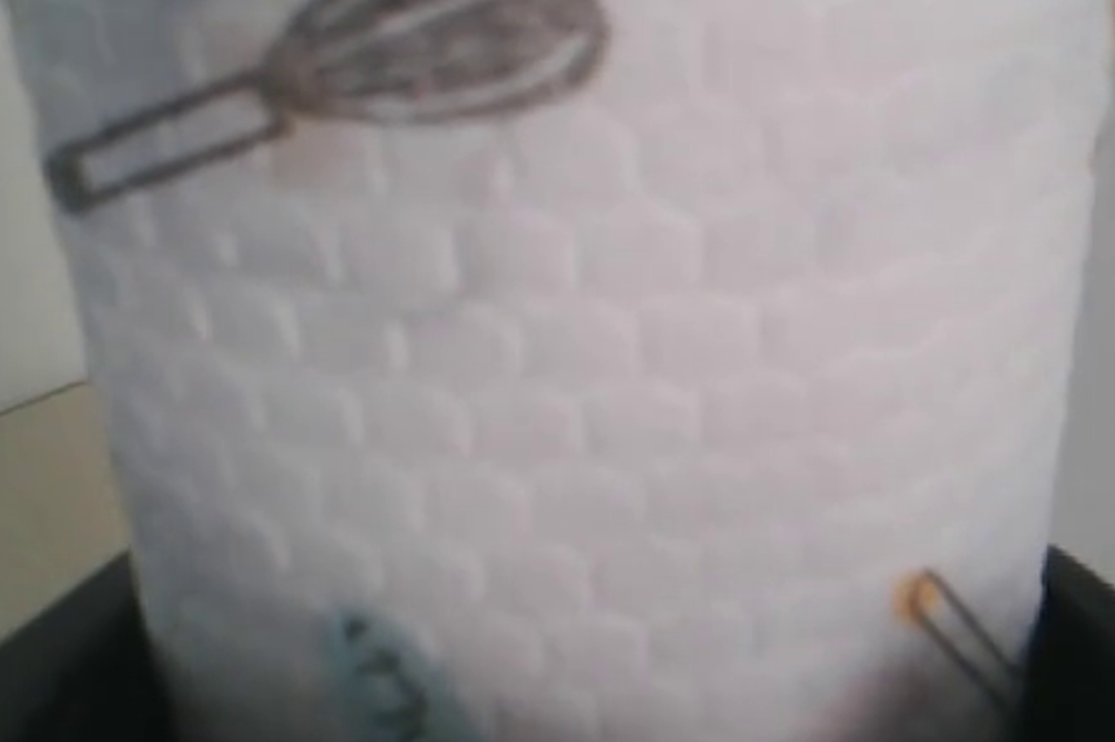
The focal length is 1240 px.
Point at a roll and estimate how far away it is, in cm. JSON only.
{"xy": [565, 242], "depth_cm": 6.1}
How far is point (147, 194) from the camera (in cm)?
6.5
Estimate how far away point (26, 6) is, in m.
0.064
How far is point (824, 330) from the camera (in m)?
0.066
